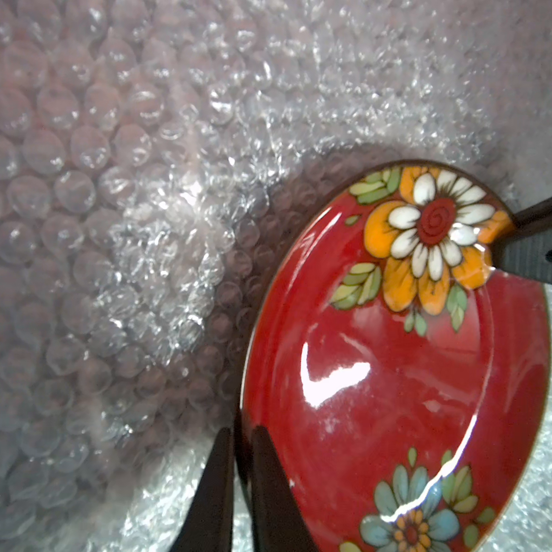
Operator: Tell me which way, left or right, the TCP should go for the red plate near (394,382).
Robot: right
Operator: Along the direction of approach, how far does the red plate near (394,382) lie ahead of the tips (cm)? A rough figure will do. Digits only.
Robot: 3
